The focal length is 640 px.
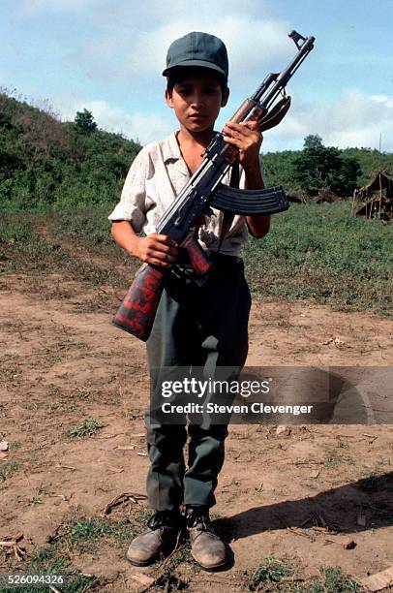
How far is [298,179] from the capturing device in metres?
30.5

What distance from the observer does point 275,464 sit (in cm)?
315

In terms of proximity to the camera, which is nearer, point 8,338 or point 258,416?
point 258,416

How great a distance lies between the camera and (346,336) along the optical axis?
551 cm

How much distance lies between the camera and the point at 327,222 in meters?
14.9

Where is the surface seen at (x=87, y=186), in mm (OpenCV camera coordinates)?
(-3460, -3491, 20250)

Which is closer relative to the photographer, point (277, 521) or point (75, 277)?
point (277, 521)

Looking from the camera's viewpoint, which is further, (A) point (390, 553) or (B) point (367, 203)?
(B) point (367, 203)

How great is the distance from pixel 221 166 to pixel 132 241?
1.34ft

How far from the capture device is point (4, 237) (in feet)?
34.1

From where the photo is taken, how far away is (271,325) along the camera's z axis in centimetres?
591

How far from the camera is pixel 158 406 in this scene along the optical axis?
2311 mm

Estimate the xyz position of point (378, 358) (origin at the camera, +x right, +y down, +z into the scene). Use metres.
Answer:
(1.40, 0.48, 4.88)

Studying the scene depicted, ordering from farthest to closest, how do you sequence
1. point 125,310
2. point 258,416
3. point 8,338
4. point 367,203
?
1. point 367,203
2. point 8,338
3. point 258,416
4. point 125,310

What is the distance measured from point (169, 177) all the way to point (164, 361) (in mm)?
669

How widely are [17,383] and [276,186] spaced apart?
2.62 metres

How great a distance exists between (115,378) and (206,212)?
2.37 metres

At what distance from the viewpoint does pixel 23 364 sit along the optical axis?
4582mm

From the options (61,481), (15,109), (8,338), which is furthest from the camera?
(15,109)

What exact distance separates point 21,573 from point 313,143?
33.1 meters

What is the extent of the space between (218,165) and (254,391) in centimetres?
235

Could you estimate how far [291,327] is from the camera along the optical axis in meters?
5.84

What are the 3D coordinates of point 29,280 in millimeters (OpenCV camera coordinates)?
(-2017, -193, 7699)
